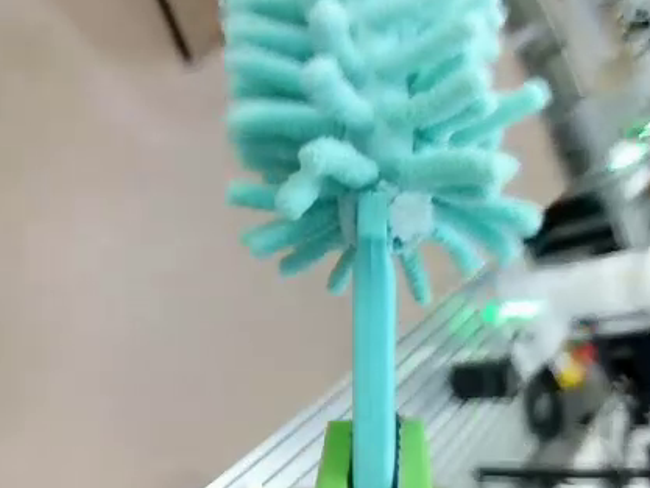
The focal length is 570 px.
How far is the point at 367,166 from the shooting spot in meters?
0.130

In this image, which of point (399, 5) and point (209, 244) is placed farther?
point (209, 244)

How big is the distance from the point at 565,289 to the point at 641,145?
127.9 cm

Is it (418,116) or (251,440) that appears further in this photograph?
(251,440)

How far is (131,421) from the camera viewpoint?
17.20 inches

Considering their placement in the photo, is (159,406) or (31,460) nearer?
(31,460)

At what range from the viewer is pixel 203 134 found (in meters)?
0.550

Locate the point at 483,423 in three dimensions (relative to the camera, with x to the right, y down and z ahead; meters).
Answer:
(0.303, 0.332, 1.004)

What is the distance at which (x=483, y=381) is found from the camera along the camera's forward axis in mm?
918

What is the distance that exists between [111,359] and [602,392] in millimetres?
1188

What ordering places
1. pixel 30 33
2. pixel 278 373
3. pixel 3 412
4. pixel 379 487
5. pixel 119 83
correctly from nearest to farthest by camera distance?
pixel 379 487, pixel 3 412, pixel 30 33, pixel 119 83, pixel 278 373

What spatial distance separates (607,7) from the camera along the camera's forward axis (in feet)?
6.993

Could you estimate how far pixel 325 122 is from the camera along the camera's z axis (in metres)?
0.131

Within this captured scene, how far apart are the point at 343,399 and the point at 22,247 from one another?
0.510m

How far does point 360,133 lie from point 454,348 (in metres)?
0.909

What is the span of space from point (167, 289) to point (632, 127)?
2.415 meters

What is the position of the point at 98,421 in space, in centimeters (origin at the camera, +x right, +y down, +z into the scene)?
(-18.3, 14.2, 41.8)

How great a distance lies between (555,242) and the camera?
105.06 inches

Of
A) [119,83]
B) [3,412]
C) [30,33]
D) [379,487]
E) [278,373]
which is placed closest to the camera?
[379,487]

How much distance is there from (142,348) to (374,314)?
0.376 m

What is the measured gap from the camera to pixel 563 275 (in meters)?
1.018

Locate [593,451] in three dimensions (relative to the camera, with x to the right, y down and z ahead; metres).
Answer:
(0.592, 0.437, 1.085)

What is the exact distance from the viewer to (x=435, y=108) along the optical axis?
129 mm
